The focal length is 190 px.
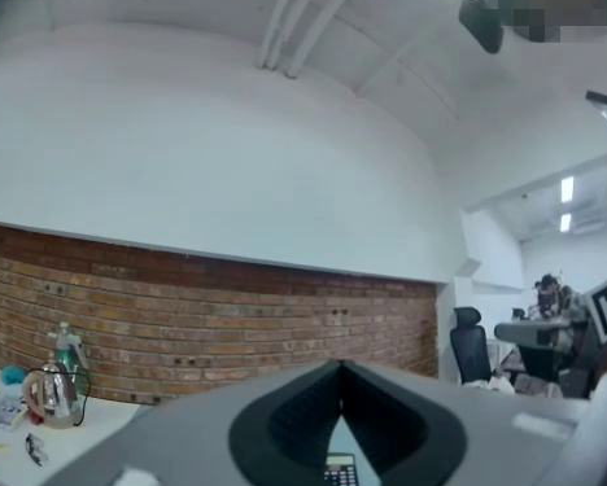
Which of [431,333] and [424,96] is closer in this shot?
[431,333]

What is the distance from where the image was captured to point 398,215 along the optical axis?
1302 millimetres

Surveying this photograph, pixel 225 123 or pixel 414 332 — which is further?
pixel 414 332

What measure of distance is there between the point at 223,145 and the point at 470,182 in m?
2.009

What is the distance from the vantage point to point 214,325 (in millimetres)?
795

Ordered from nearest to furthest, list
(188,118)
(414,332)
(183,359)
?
(183,359) < (188,118) < (414,332)

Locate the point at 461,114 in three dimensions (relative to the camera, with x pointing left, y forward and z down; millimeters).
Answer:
(-1630, 1559, -1492)

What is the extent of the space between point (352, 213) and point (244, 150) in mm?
656

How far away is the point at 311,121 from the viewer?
1.196 metres

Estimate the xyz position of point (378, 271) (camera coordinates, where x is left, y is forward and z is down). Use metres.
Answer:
(-0.432, 1.075, 0.162)

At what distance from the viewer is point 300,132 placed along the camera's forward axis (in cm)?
112.3

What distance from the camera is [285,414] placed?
0.059 meters

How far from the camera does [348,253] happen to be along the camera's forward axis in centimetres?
101.8

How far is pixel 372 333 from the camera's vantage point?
1.103 metres

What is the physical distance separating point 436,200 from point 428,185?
0.531 ft

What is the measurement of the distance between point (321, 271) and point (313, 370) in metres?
0.997

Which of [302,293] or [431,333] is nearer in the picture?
[302,293]

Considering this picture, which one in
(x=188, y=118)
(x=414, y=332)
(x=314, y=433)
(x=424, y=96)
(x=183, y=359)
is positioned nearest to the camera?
(x=314, y=433)

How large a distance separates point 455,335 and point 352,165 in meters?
1.465

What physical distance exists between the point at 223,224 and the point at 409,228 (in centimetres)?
121.5

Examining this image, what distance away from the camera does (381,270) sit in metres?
1.088

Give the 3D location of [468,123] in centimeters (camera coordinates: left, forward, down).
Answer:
(-163.8, 147.3, -133.0)

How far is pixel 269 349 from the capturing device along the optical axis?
84.9 cm
